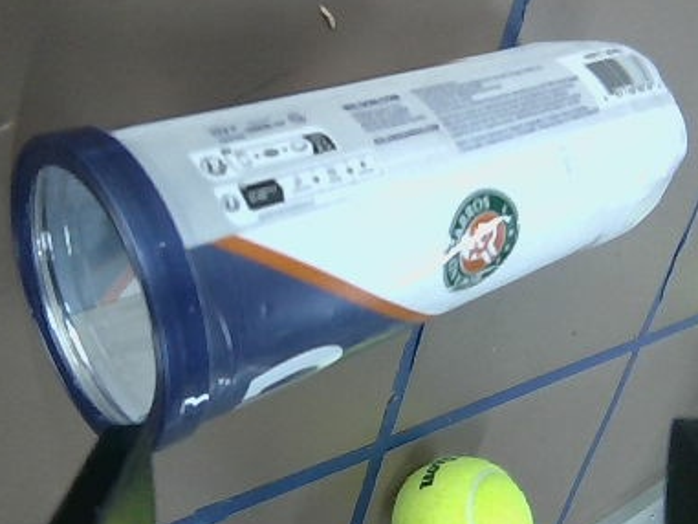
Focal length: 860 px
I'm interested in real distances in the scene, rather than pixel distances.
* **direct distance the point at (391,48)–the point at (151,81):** 0.088 meters.
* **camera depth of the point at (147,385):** 0.211 meters.
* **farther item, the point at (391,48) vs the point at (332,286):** The point at (391,48).
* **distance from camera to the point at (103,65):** 0.215 meters.
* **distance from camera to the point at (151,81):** 0.227 meters.
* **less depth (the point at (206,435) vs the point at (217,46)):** The point at (217,46).
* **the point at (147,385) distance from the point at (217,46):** 0.094 meters.
